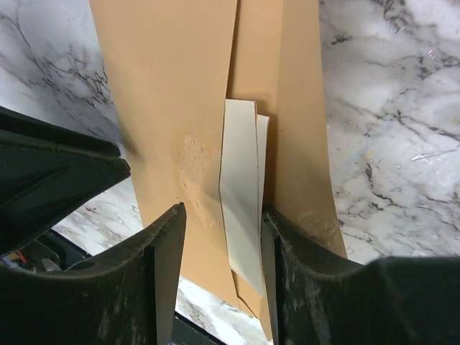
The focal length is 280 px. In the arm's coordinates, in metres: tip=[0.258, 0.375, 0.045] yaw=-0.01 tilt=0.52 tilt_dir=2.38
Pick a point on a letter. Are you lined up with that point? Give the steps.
Letter: pixel (241, 195)
Going straight down, the gripper lands at: (233, 195)
Gap right in the picture ≈ 0.005 m
Gap up in the picture ≈ 0.001 m
Picture right, in the arm's axes = (cos(yaw), sin(yaw)) = (cos(-0.01), sin(-0.01)) = (1.000, -0.010)
Picture up, in the arm's axes = (-sin(yaw), cos(yaw)) = (0.010, 1.000)
Move = gap right × picture right + gap up × picture up = 0.005 × (1.000, -0.010) + 0.001 × (0.010, 1.000) = (0.005, 0.001) m
Goal = tip + move = (0.258, 0.375) + (0.005, 0.001) = (0.263, 0.376) m
Length of the move = √(0.005² + 0.001²) = 0.005 m
Lined up (within 0.02 m)? 0.005 < 0.02, so yes
